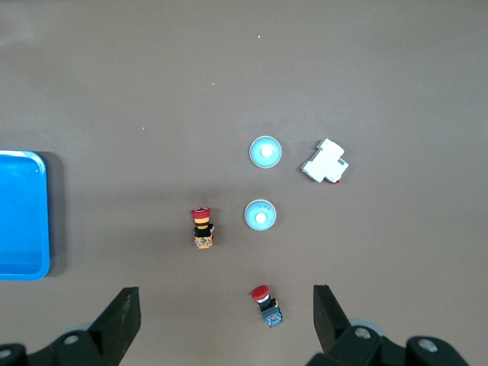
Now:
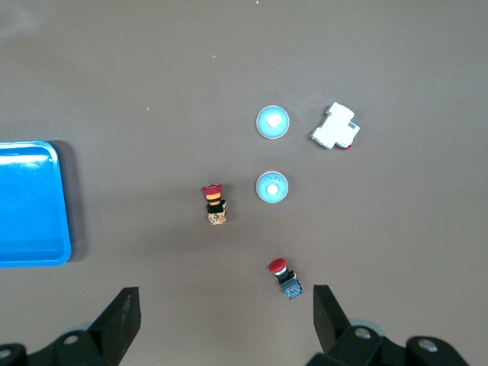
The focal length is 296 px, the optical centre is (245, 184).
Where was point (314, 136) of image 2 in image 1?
[305, 169]
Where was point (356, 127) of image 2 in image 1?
[345, 164]
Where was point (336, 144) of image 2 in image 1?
[325, 178]
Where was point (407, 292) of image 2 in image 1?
[384, 325]
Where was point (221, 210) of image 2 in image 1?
[208, 234]
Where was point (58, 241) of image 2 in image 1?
[36, 254]
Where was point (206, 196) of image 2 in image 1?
[194, 219]
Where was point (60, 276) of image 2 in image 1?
[34, 291]
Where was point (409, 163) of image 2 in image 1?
[392, 201]
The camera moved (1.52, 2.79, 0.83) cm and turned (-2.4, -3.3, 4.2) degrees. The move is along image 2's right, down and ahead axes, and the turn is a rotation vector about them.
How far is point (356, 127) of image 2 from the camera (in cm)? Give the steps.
In image 1: (345, 164)
Lens distortion: small
With the camera's turn undone = (345, 164) rotated by (2.4, 3.3, -4.2) degrees = (363, 143)
Disparity in y = 143 - 127 = 16 px
Pixels from centre = 143 - 184 = -41 px
Depth = (focal length * move down - pixels from centre * move ahead) / disparity = (296 * 2.79 - (-41) * 0.83) / 16 = (825.84 - (-34.03)) / 16 = 859.87 / 16 = 53.7 cm
